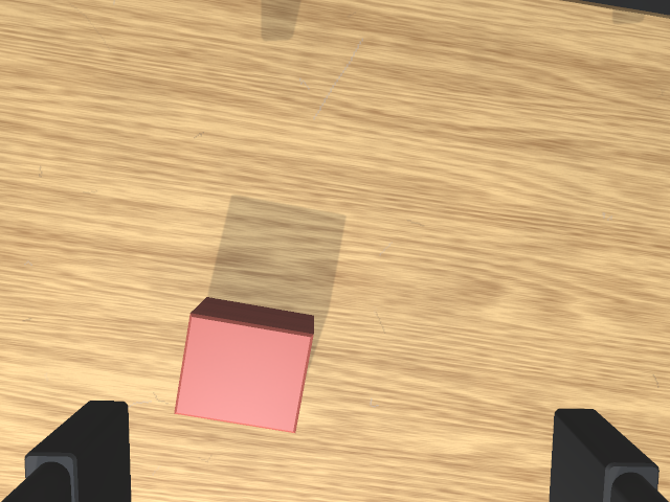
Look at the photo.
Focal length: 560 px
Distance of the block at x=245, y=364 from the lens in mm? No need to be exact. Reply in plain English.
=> Roughly 188 millimetres from the viewpoint.
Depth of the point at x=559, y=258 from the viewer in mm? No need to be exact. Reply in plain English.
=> Approximately 219 millimetres.
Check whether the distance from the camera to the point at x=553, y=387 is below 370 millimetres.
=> yep
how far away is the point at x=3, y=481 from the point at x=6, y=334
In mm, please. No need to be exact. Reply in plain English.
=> Around 60 millimetres, point to point.
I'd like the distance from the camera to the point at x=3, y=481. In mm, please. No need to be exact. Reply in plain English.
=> Approximately 221 millimetres.
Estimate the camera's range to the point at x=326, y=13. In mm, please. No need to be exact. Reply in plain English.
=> Estimated at 206 millimetres.
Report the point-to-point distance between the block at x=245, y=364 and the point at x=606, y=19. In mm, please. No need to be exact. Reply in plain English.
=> That's roughly 184 millimetres.
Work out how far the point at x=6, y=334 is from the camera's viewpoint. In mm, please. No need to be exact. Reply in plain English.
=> Close to 215 millimetres.
